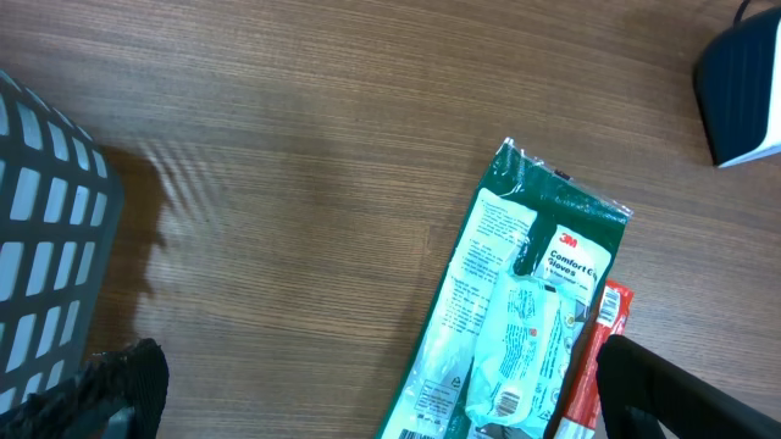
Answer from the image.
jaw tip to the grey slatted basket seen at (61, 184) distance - 0.209 m
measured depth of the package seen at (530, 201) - 0.327 m
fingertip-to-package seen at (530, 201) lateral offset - right by 0.115 m
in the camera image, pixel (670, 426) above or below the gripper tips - below
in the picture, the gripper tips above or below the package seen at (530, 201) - below
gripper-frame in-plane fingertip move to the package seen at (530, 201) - right by 0.115 m and down by 0.058 m
